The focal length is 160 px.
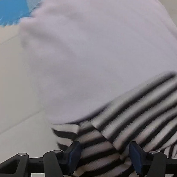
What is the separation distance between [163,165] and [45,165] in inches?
2.68

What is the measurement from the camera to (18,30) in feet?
0.870

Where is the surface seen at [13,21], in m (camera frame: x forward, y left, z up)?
(0.284, 0.159, 0.143)

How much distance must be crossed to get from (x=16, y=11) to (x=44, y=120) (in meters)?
0.255

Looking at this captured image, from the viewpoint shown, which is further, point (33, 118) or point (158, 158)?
point (33, 118)

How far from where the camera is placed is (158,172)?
67 mm

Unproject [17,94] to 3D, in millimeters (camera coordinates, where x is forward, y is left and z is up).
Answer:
(222, 107, -7)

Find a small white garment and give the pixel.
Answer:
[102,45]

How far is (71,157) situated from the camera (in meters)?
0.100

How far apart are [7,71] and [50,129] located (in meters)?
0.119

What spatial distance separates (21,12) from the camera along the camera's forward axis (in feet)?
0.973

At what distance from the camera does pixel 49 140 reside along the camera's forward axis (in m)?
0.196

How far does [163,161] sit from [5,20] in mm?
358

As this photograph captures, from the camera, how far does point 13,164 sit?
82 millimetres

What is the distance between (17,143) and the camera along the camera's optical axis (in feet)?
0.624

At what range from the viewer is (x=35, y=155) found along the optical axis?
0.184m
